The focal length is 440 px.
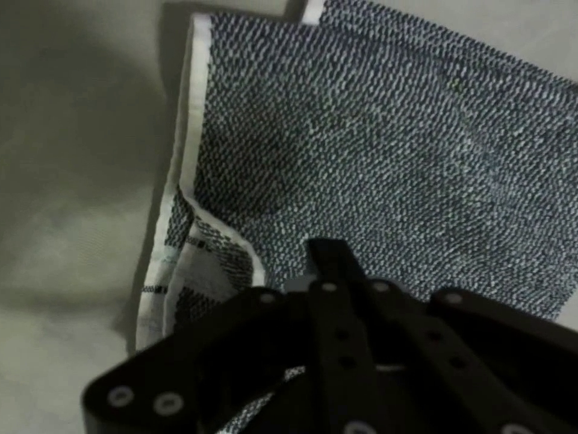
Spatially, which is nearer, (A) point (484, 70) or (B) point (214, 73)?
(B) point (214, 73)

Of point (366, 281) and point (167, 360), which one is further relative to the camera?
point (366, 281)

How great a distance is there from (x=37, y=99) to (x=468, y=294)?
21.4 cm

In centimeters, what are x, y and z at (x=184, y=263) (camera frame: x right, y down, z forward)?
(-5.9, 2.6, 24.4)

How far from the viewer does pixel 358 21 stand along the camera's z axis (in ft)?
0.719

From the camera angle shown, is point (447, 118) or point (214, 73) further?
point (447, 118)

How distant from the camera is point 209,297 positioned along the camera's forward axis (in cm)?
25.2

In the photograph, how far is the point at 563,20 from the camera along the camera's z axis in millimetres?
242

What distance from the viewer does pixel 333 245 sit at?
16.2 centimetres

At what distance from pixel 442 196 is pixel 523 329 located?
13.9cm

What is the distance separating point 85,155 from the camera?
22.7cm

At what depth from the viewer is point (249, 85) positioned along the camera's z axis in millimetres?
215

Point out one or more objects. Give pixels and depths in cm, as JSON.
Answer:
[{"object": "towel", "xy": [407, 151], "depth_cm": 23.6}]

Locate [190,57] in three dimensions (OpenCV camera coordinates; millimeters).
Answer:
(-47, -77, 209)

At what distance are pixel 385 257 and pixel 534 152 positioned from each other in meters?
0.094

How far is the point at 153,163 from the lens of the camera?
23.3cm

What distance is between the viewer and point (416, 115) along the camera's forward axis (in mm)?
230

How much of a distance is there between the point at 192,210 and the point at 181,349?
0.142m
